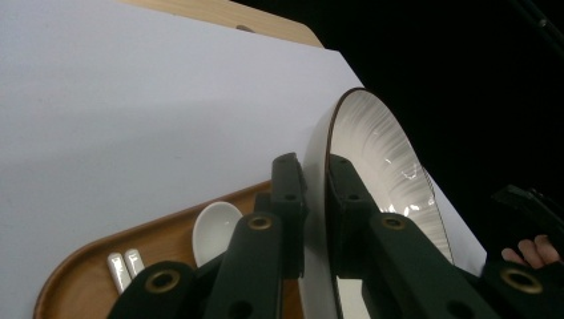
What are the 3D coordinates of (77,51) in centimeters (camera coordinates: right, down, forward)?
(-16.1, -8.5, 22.5)

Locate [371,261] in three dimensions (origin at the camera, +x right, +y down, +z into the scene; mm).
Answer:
(22, 25, 70)

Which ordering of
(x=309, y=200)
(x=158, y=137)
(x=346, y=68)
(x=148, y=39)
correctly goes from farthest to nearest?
(x=346, y=68), (x=148, y=39), (x=158, y=137), (x=309, y=200)

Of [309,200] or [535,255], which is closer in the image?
[309,200]

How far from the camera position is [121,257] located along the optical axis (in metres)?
0.16

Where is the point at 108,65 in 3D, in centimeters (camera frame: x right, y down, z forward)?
(-14.3, -7.7, 23.5)

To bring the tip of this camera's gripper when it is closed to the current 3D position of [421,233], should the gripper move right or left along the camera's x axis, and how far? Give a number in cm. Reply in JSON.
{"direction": "right", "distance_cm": 2.3}

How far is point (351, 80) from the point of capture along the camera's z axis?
588 mm

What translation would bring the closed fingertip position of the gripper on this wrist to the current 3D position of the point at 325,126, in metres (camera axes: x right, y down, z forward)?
(0.009, -0.021, 0.008)

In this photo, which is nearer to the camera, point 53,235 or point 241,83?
point 53,235

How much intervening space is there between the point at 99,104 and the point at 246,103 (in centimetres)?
15.2

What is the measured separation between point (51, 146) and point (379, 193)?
21.6cm

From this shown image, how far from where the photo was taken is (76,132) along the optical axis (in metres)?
0.19

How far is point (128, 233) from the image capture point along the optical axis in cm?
16.6

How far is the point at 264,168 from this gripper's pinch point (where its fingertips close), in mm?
180

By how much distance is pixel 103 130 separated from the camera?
0.20 meters

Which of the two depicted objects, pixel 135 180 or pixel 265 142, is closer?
pixel 135 180

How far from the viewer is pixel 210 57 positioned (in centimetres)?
33.0

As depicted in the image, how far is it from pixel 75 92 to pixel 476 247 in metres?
0.65

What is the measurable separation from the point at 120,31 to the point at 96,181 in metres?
0.16

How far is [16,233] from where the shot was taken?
0.481ft

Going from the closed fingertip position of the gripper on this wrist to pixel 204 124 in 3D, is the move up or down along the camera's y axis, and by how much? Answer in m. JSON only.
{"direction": "up", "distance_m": 0.041}

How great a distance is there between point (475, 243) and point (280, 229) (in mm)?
617

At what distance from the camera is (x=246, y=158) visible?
281 millimetres

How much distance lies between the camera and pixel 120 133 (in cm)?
21.2

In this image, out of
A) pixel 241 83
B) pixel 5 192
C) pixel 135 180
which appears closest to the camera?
pixel 5 192

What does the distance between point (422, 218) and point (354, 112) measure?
0.329 feet
